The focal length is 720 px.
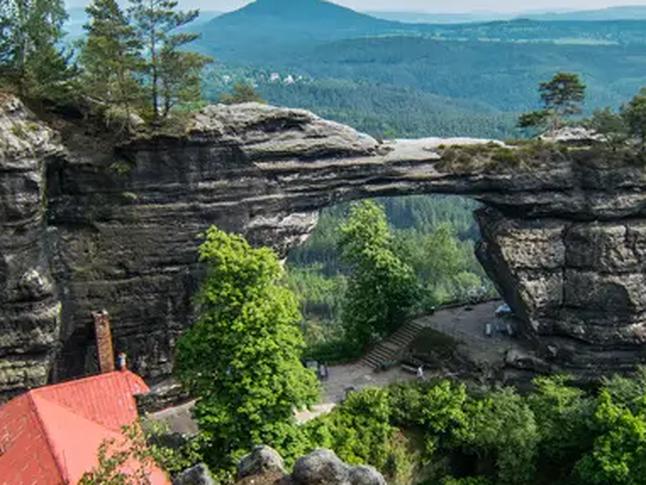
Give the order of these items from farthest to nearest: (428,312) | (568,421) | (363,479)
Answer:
1. (428,312)
2. (568,421)
3. (363,479)

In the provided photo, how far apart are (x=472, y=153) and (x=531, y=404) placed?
12.8 m

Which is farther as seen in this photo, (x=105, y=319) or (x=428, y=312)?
(x=428, y=312)

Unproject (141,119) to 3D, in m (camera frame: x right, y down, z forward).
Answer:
(-8.16, -5.57, 32.98)

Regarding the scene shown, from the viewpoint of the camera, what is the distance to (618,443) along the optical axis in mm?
27096

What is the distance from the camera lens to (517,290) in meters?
36.6

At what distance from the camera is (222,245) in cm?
2842

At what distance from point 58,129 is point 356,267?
20275 mm

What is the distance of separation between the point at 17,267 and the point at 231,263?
382 inches

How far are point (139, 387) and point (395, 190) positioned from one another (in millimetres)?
15209

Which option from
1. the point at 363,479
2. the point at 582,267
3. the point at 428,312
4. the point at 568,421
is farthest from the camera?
the point at 428,312

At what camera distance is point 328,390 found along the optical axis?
123ft

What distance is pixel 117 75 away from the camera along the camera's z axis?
1244 inches

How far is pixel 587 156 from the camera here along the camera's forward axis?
35.8 metres

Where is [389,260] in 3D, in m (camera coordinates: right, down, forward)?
(4.02, 1.07, 43.09)

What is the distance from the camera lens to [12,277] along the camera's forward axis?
30.6m

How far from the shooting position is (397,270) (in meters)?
43.3

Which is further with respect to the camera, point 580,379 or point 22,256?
point 580,379

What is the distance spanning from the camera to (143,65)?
1233 inches

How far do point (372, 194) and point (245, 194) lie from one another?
652 cm

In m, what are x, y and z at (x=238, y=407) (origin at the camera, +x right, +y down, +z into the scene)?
(-3.12, 6.14, 27.04)

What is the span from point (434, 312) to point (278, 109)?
17543mm

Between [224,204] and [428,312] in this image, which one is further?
[428,312]
